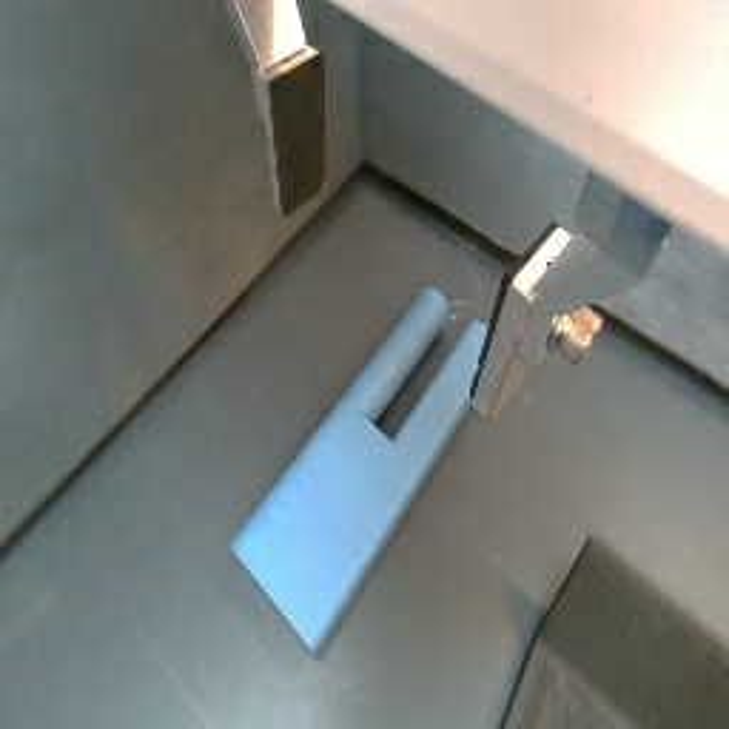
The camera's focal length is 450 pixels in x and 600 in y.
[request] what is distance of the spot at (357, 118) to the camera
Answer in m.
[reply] Estimated at 0.320 meters.
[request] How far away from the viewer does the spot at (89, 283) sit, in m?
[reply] Somewhere near 0.221 meters.
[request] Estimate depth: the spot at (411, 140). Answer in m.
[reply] 0.308 meters from the camera.
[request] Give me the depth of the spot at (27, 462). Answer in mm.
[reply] It's roughly 207 millimeters from the lens.
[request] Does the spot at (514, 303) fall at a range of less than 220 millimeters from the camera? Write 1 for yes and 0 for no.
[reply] 1
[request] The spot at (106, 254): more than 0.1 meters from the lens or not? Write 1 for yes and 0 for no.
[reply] 1
